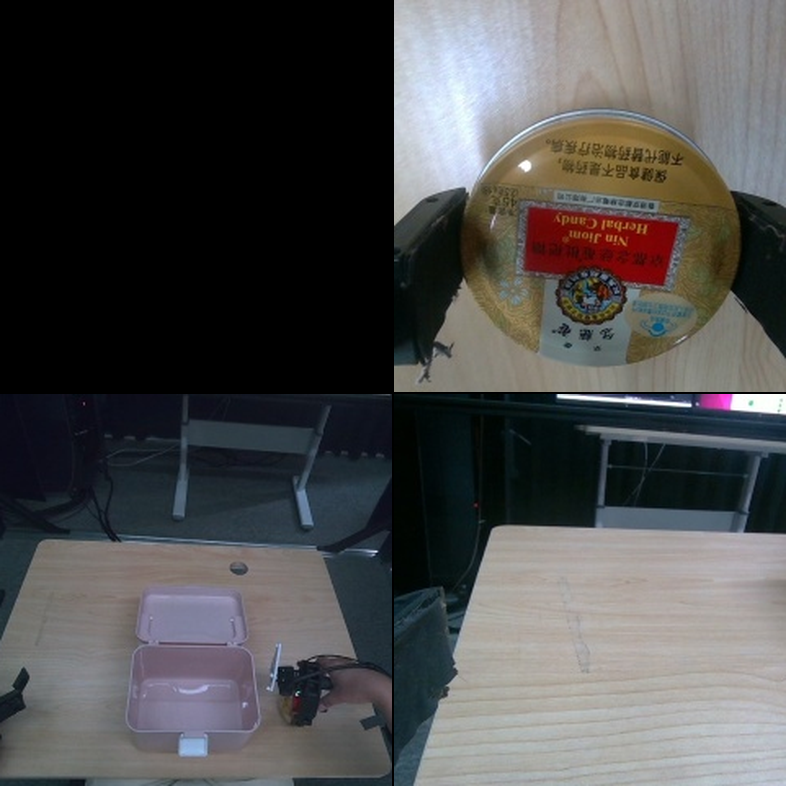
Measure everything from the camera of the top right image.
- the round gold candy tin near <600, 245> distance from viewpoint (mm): 81
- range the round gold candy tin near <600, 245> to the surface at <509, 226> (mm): 21
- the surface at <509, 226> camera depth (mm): 80
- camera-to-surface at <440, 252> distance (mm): 75
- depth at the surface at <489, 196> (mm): 78
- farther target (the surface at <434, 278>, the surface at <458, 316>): surface at <458, 316>
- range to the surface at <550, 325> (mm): 87
